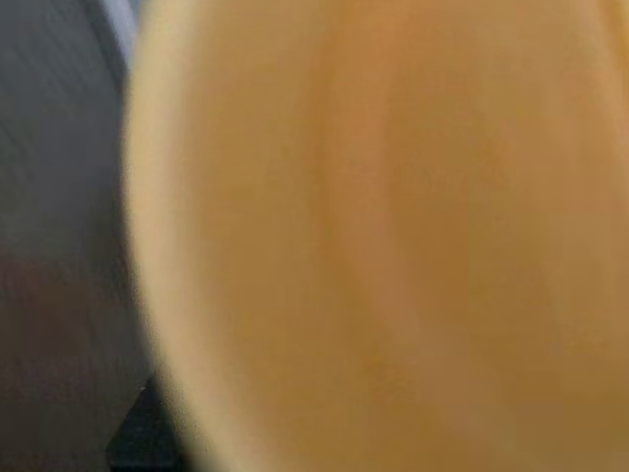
From where this photo was taken, how far away is the spot at pixel column 14, row 127? 7.9 in
How far into the scene is the spot at pixel column 0, row 20, counting from the camera? 8.1 in
whether the spot at pixel column 5, row 321 is farther from the viewer than the spot at pixel column 98, row 403
Write 1 for yes and 0 for no. 0
Next: the spot at pixel column 69, row 442 or the spot at pixel column 61, row 143, which is closer to the camera? the spot at pixel column 69, row 442
How far away from the viewer does the spot at pixel column 100, row 410 sit? 8.4 in
How far from the spot at pixel column 0, row 20 is the spot at pixel column 100, row 410? 6.7 in
